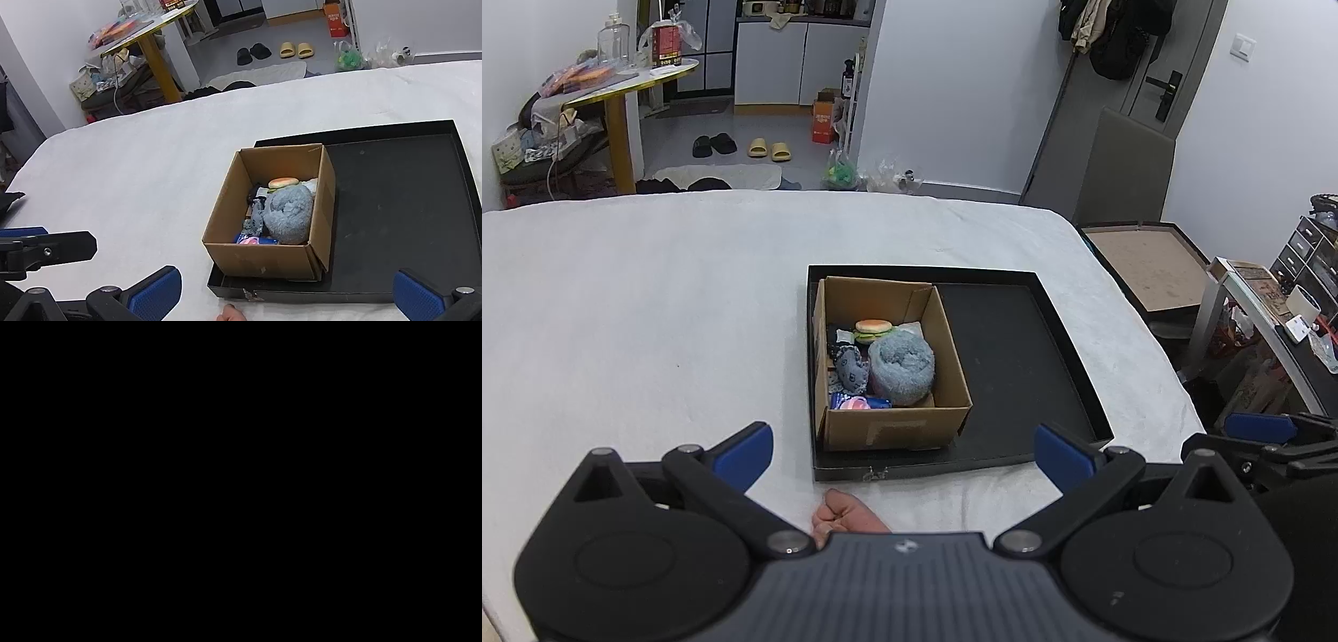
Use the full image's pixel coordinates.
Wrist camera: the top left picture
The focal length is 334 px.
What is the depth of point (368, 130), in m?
0.608
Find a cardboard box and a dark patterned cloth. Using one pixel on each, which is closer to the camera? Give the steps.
Cardboard box: at (272, 256), depth ≈ 41.3 cm
Dark patterned cloth: at (255, 221), depth ≈ 50.4 cm
Compare the depths: 41.3 < 50.4
Closer: cardboard box
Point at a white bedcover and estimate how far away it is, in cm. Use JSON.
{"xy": [135, 172], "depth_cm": 79.5}
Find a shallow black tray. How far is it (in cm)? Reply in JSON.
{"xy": [409, 207], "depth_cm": 48.9}
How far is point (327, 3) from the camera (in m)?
2.059
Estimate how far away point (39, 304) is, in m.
0.076
